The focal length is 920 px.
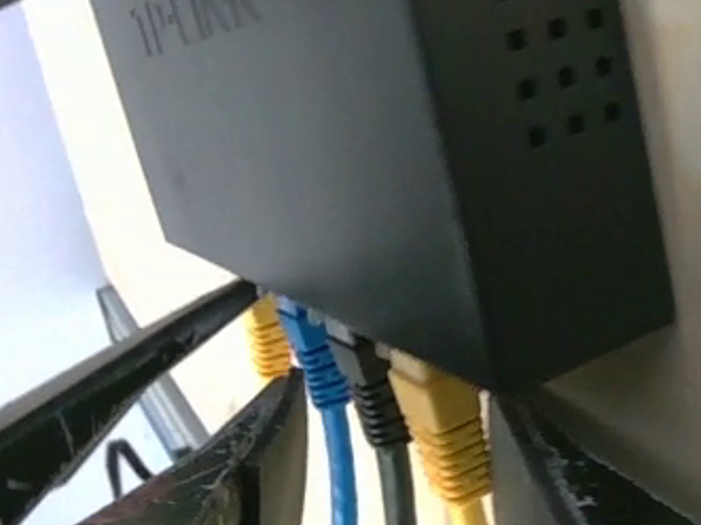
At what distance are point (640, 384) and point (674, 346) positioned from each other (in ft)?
0.035

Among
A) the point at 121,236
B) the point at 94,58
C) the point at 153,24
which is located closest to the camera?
the point at 153,24

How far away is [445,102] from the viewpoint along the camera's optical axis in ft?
0.307

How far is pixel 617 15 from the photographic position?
0.096 metres

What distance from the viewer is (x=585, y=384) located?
12.7cm

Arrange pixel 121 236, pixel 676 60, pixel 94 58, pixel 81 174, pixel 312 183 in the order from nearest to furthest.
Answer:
1. pixel 676 60
2. pixel 312 183
3. pixel 94 58
4. pixel 121 236
5. pixel 81 174

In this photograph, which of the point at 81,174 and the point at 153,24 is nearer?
the point at 153,24

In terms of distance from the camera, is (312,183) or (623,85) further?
(312,183)

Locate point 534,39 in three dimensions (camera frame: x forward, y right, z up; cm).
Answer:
(9.5, 1.9, 2.3)

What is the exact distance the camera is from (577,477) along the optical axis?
3.87 inches

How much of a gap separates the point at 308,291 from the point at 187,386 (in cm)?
35.0

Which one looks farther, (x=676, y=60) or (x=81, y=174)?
(x=81, y=174)

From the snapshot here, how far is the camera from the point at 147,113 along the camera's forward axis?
204 millimetres

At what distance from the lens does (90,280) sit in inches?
28.01

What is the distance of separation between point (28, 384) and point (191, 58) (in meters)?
0.612

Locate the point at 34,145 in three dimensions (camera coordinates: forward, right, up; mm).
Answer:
(659, -219, 82)

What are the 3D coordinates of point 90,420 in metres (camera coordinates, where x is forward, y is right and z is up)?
(0.179, -0.049, -0.030)

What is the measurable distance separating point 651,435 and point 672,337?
0.017m

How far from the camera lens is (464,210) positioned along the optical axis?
9.6cm

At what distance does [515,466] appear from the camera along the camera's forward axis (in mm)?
106

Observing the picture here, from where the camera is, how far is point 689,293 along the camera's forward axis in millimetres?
100

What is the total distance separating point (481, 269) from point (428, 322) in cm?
1.5

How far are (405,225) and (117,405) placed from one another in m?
0.096
